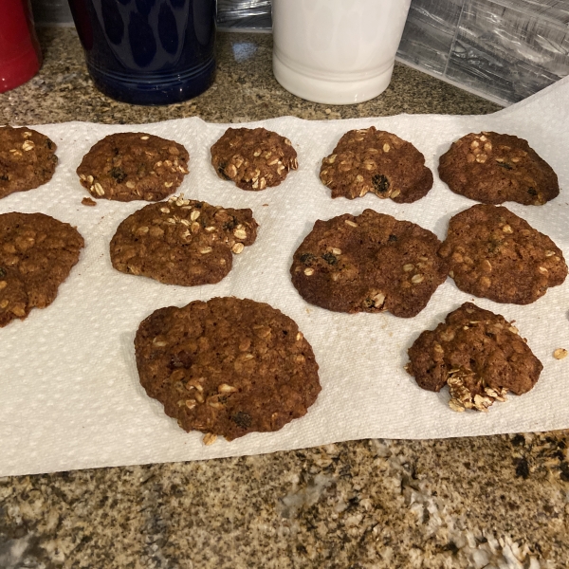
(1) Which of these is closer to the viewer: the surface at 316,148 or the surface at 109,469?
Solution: the surface at 109,469
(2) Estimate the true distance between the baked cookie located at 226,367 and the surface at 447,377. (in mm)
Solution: 113mm
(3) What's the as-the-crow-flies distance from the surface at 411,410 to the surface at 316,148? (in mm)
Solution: 208mm
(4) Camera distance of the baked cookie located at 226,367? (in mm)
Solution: 414mm
